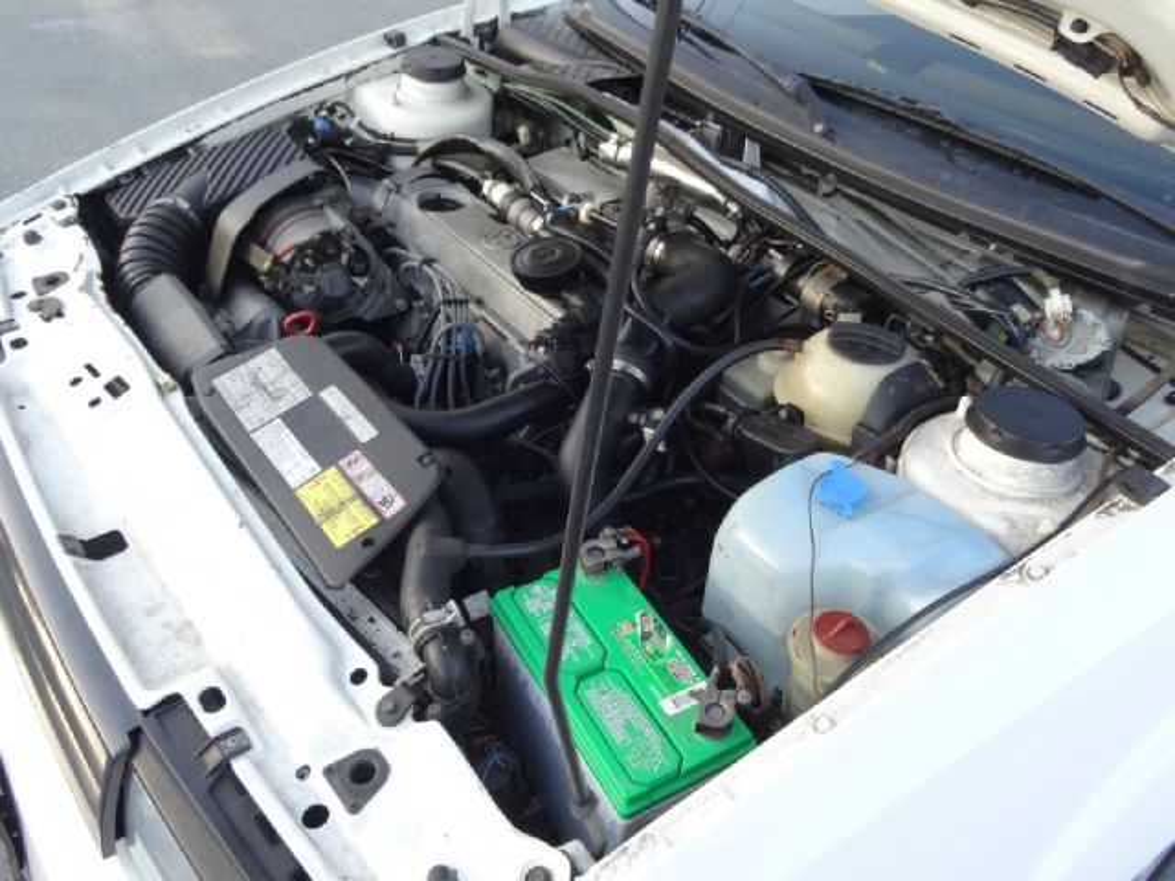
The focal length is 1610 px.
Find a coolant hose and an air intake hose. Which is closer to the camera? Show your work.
Coolant hose: pixel (434, 604), depth ≈ 146.1 cm
Air intake hose: pixel (636, 373), depth ≈ 170.1 cm
Comparison: 146.1 < 170.1
Closer to the camera: coolant hose
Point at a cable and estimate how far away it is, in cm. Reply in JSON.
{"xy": [637, 461], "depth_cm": 159.5}
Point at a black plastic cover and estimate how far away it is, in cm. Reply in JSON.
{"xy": [320, 450], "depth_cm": 158.4}
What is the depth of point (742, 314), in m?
1.854
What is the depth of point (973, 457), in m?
1.517
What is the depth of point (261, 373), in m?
1.661
